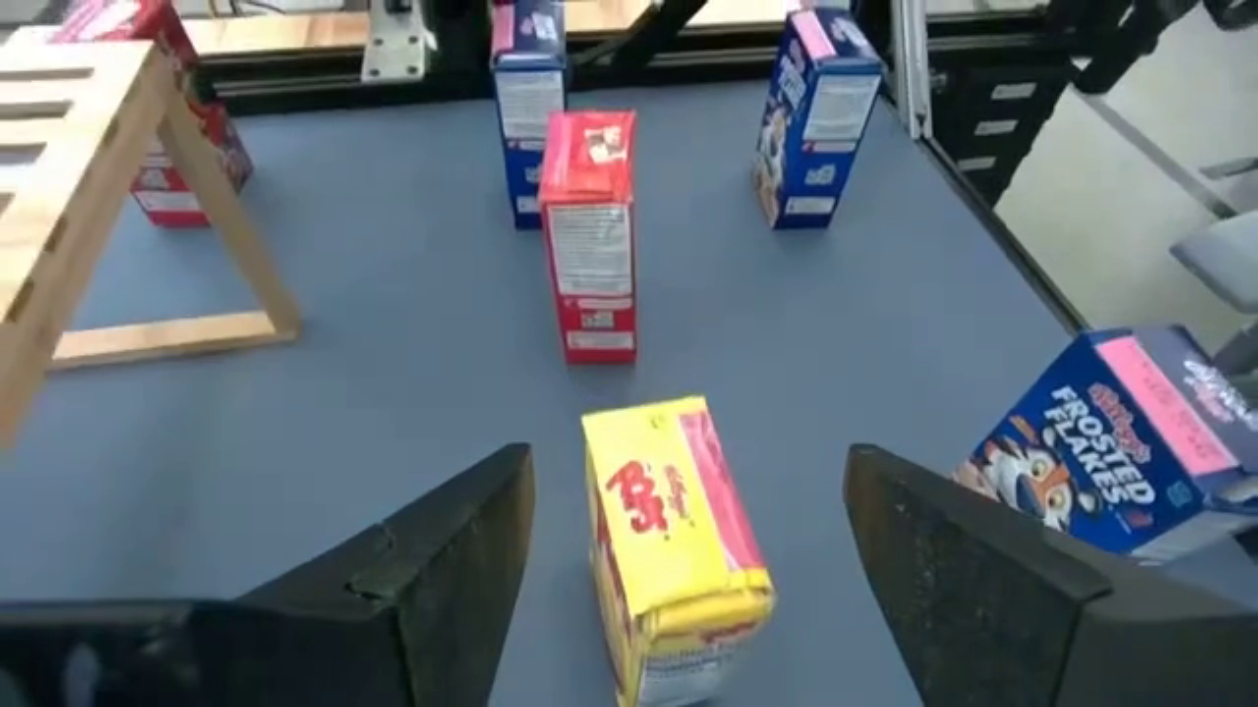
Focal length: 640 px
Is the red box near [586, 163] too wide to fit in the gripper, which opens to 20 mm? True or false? true
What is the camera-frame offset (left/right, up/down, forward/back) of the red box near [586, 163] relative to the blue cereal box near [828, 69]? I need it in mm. left: 131 mm, down: 76 mm, back: 72 mm
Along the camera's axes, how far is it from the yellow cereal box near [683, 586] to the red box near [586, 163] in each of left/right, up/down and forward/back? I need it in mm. left: 34 mm, up: 148 mm, forward: 116 mm
